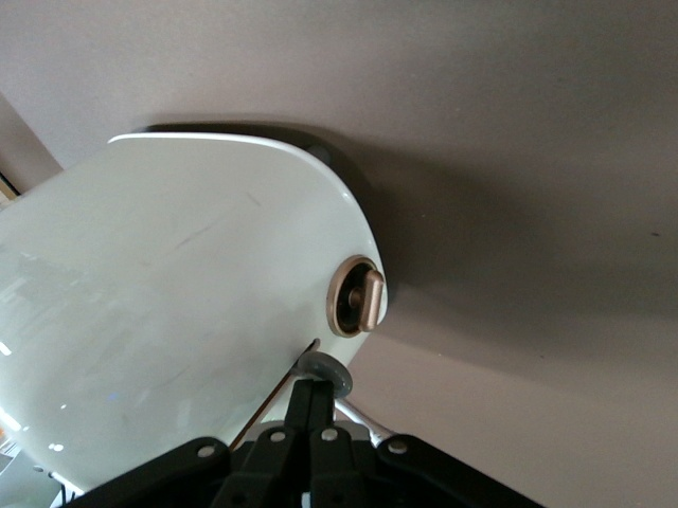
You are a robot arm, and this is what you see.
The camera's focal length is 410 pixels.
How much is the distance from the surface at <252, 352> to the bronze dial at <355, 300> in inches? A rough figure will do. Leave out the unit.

2

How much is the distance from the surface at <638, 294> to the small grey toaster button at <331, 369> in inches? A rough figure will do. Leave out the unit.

5

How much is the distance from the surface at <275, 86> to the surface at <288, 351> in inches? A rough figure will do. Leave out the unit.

5

